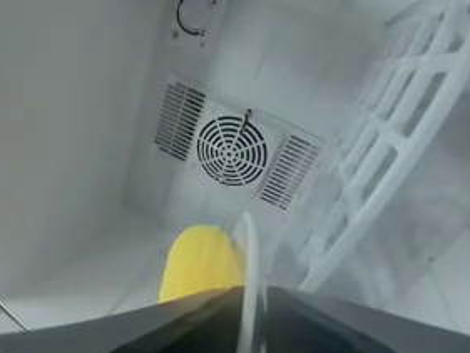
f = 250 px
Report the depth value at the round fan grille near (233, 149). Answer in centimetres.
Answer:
roughly 27.4 centimetres
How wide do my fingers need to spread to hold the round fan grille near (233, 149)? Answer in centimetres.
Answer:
roughly 8.2 centimetres
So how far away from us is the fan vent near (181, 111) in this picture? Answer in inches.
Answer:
roughly 10.8 inches
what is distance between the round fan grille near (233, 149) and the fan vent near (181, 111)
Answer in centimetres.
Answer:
roughly 7.4 centimetres
